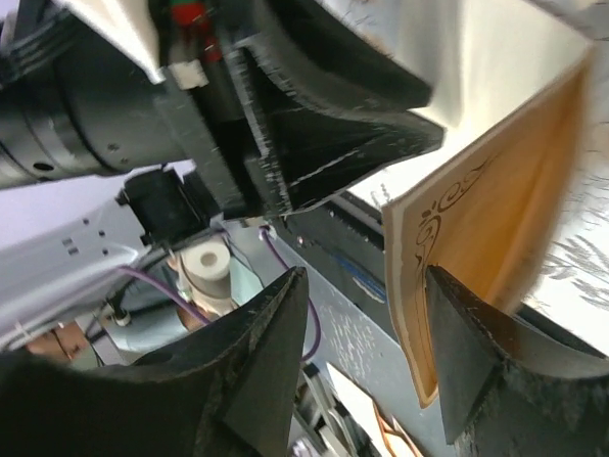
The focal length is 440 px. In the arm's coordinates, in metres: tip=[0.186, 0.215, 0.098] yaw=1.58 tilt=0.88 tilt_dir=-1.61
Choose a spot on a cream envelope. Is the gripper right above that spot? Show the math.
Cream envelope: at (499, 53)
Where the gripper would land: (534, 155)
Gap right in the picture ~ -0.029 m
Gap up in the picture ~ 0.035 m
Picture right, in the arm's axes = (cos(yaw), sin(yaw)) = (cos(1.58), sin(1.58)) = (-0.009, 1.000)
Picture up, in the arm's axes = (-sin(yaw), cos(yaw)) = (-1.000, -0.009)
Move = gap right * picture right + gap up * picture up = -0.029 * (-0.009, 1.000) + 0.035 * (-1.000, -0.009) = (-0.035, -0.029) m
Goal = tip + move = (0.186, 0.215) + (-0.035, -0.029) = (0.151, 0.186) m
Distance to move = sqrt((-0.035)**2 + (-0.029)**2) = 0.045 m
Lined up (within 0.02 m)? 0.045 >= 0.02, so no
